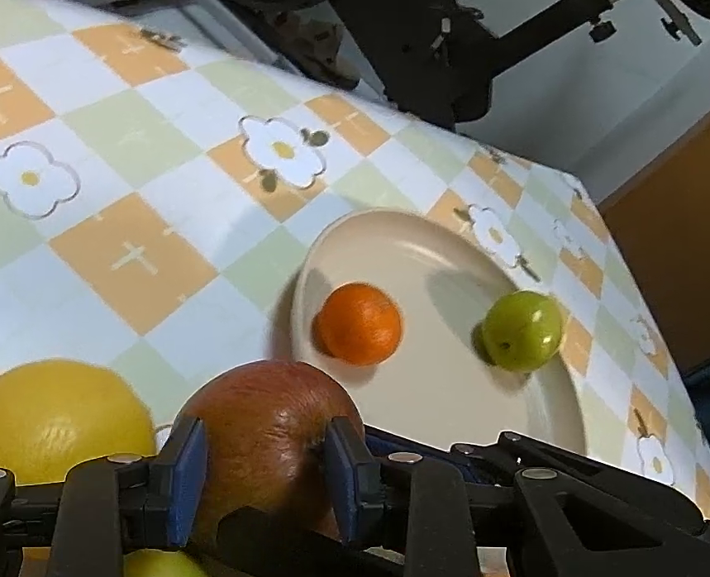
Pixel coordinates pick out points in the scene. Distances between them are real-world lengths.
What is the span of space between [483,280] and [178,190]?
0.619 feet

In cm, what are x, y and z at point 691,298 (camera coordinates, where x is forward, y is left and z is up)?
(87.6, -53.6, -1.5)

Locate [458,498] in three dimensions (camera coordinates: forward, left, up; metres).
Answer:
(0.092, -0.017, -0.033)

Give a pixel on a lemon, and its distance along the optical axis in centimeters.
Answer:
[52,422], 14.1 centimeters

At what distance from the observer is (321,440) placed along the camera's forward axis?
0.15 metres

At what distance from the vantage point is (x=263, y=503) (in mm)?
144

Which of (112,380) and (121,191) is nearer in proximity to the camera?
(112,380)

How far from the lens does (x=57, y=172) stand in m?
0.24

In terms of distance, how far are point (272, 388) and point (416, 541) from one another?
0.09 m

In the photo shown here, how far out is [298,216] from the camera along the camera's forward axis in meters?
0.33

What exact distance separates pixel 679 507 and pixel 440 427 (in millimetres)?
135

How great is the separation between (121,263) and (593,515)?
209 mm

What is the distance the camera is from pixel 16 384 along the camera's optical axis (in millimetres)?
144

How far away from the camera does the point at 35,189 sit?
0.23m

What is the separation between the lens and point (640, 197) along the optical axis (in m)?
0.85

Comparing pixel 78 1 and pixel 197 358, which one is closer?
pixel 197 358

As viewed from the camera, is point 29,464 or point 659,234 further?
point 659,234

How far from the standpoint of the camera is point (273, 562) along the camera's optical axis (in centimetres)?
14.3
